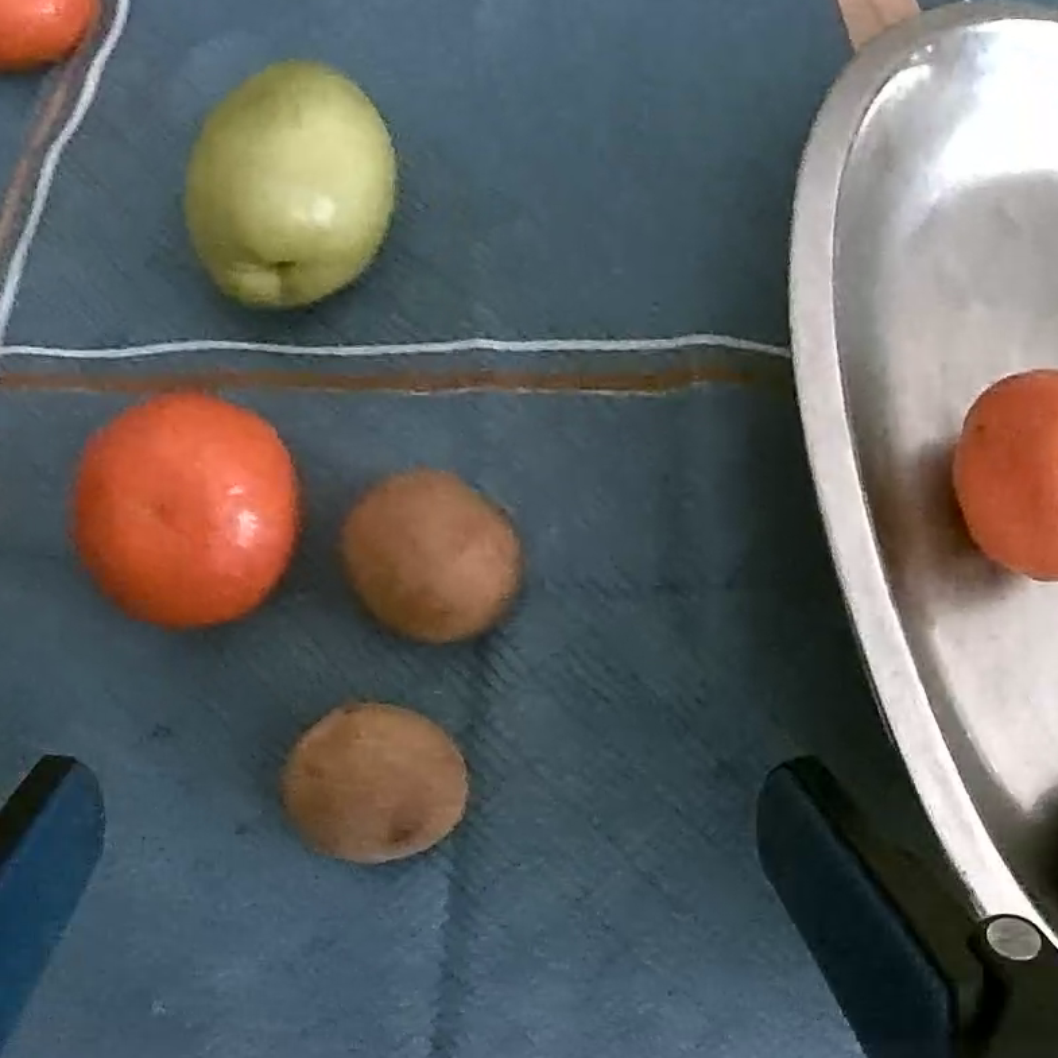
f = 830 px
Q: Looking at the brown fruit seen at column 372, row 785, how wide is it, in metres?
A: 0.026 metres, roughly.
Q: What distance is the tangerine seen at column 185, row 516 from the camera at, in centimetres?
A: I'd estimate 11.1 centimetres.
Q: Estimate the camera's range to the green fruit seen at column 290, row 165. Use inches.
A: It's 4.8 inches away.
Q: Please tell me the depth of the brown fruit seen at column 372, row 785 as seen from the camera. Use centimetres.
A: It's roughly 10.8 centimetres from the lens.
